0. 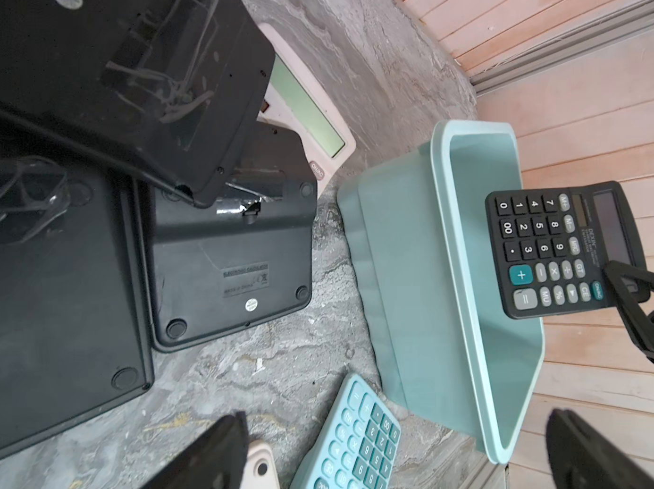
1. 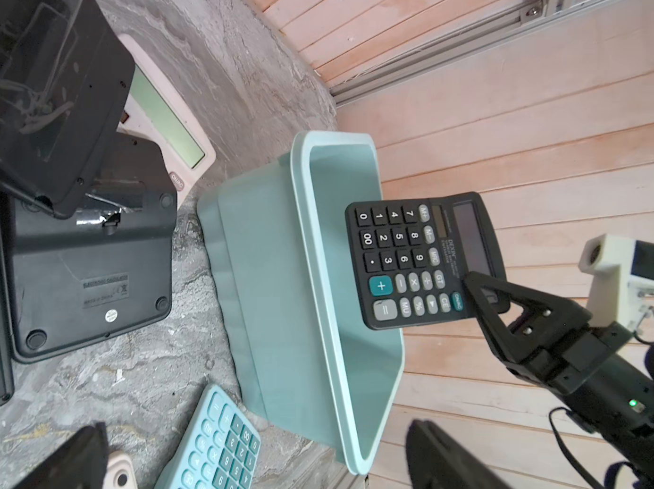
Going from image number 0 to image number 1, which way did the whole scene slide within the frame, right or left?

left

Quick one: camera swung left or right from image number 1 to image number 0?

left

